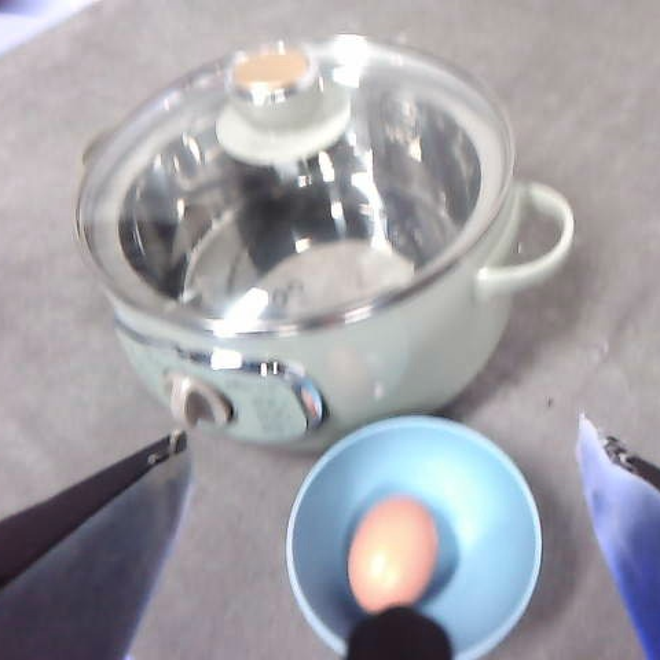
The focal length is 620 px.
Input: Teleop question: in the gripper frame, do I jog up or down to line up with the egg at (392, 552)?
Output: down
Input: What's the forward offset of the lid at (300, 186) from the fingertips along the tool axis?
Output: approximately 35.2 centimeters
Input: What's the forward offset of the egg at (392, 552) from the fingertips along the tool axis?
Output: approximately 14.2 centimeters
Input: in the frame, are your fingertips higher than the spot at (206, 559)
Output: yes
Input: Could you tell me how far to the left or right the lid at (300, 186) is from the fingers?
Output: 6.5 centimeters left
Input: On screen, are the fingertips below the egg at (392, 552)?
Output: no
